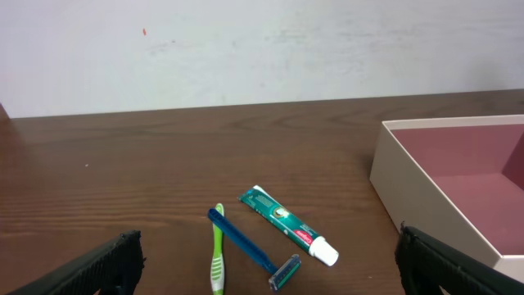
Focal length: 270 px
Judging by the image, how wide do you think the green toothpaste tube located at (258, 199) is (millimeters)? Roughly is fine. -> Best guess: 22 mm.
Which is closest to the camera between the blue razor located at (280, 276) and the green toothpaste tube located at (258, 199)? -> The blue razor is in front.
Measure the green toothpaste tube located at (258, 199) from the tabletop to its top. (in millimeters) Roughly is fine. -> Its top is 20 mm up.
